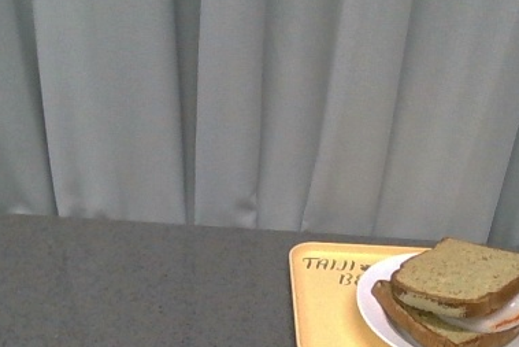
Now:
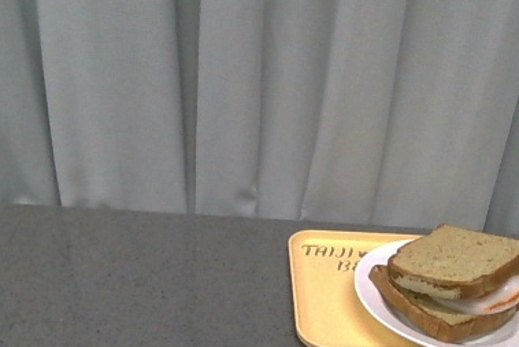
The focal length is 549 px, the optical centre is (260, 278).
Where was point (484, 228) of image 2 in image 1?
[488, 240]
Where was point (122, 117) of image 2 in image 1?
[120, 126]
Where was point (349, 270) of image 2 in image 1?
[351, 284]
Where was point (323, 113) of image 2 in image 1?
[325, 123]
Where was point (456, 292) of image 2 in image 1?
[462, 310]
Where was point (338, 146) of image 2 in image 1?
[341, 156]
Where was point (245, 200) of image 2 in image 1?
[245, 211]
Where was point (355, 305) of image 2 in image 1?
[357, 321]
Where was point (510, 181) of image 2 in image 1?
[514, 193]
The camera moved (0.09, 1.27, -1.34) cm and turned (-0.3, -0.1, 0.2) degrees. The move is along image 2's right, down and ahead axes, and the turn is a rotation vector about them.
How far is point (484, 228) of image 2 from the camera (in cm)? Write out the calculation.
In image 1: (488, 240)
Lens distortion: small
Without the rotation = (488, 240) rotated by (0.3, 0.1, -0.2) degrees = (489, 236)
Parallax in y = 236 - 228 = 8 px, too small to triangulate
Estimated depth ≈ 78.3 cm
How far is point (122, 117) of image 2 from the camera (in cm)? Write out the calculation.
In image 1: (120, 126)
Lens distortion: small
Without the rotation = (120, 126) rotated by (0.3, 0.1, -0.2) degrees = (120, 123)
Parallax in y = 123 - 117 = 6 px, too small to triangulate
Estimated depth ≈ 68.0 cm
